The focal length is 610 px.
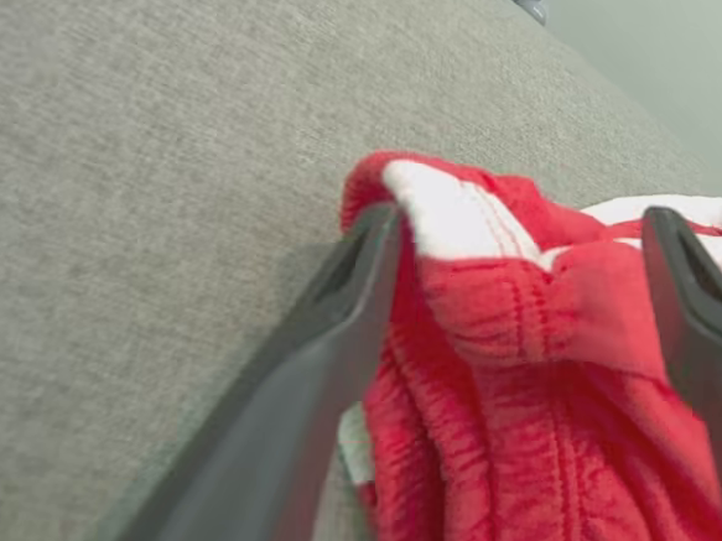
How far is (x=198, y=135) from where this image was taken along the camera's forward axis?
153 millimetres

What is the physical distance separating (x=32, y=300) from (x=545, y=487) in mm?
101

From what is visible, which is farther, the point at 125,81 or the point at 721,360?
the point at 125,81

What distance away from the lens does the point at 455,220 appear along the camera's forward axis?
0.101 meters

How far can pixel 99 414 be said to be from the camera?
123mm

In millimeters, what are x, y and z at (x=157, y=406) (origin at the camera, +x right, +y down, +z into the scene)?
(-37, 25, 128)

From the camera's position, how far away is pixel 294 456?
7.3 centimetres

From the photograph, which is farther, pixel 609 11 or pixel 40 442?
pixel 609 11

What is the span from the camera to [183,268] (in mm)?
139

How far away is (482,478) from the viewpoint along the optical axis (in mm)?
123

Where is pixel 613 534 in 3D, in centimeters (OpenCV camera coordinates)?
(4.9, 5.1, 11.6)

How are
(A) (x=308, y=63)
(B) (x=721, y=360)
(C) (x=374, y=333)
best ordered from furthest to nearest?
1. (A) (x=308, y=63)
2. (C) (x=374, y=333)
3. (B) (x=721, y=360)

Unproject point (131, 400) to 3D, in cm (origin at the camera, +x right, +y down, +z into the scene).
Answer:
(-4.1, 2.3, 12.6)

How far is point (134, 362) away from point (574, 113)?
217 millimetres

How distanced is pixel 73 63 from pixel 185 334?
66 millimetres

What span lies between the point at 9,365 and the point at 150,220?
0.037m

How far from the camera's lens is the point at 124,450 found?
0.123 metres

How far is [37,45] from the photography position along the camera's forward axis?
14.1 centimetres

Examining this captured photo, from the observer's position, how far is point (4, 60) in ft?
0.447

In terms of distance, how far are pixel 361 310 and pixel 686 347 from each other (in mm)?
45

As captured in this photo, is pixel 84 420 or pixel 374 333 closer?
pixel 374 333

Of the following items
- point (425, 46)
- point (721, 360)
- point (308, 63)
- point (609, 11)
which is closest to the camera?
point (721, 360)

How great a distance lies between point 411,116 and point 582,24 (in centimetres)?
50.5
